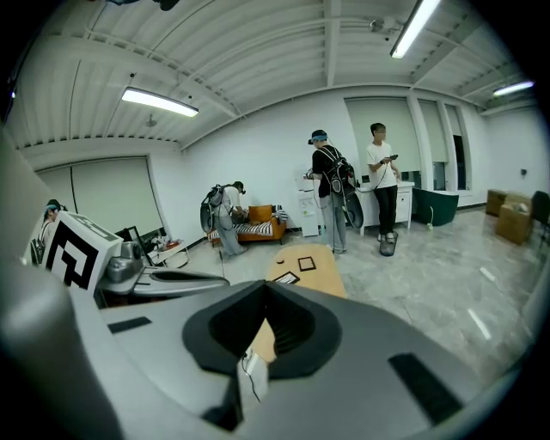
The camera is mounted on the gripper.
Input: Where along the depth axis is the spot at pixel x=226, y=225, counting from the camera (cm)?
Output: 202.0cm.
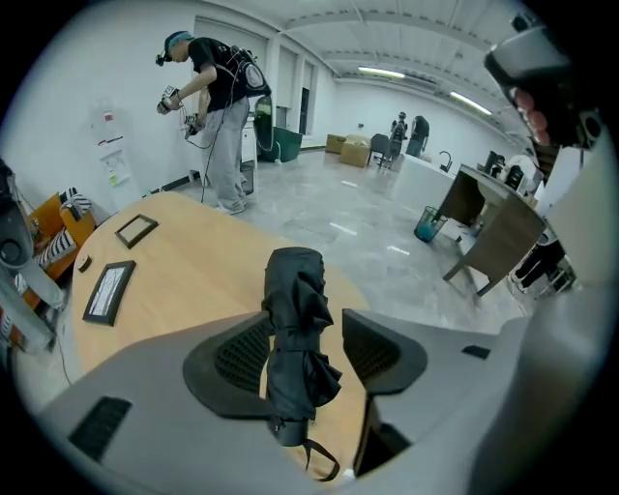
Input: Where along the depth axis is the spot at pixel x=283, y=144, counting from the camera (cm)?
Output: 211.7cm.
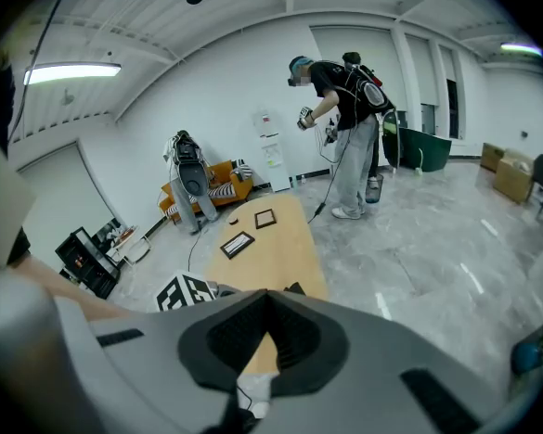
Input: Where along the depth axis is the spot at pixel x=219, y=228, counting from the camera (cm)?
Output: 177.9cm.
